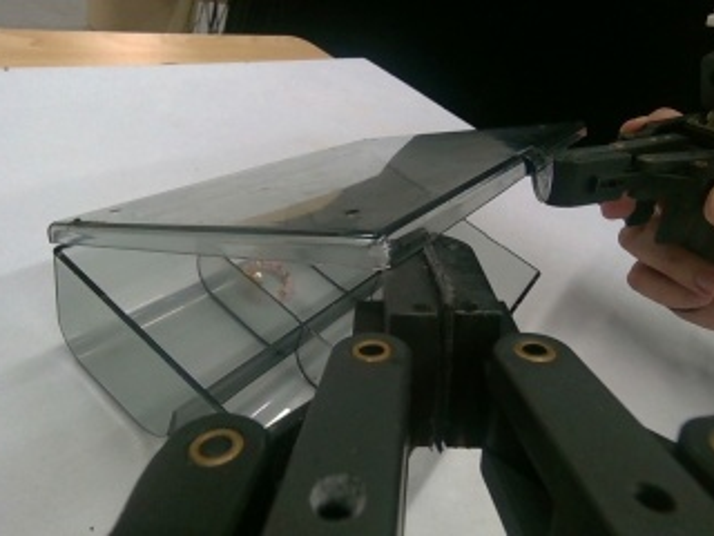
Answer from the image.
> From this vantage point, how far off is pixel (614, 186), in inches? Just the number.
9.2
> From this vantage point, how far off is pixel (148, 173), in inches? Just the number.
10.8
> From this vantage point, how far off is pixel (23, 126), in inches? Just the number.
10.4
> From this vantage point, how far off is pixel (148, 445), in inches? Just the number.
6.4
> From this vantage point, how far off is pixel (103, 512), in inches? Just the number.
5.6
